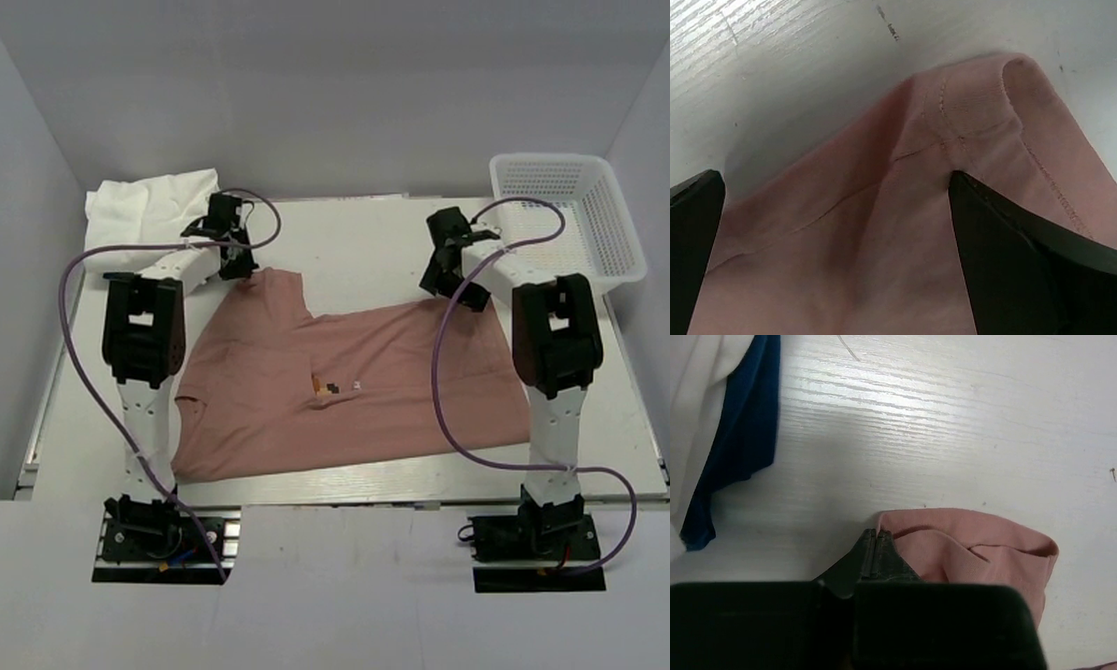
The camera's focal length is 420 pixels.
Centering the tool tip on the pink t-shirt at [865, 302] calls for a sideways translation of 0.01 m to the right.
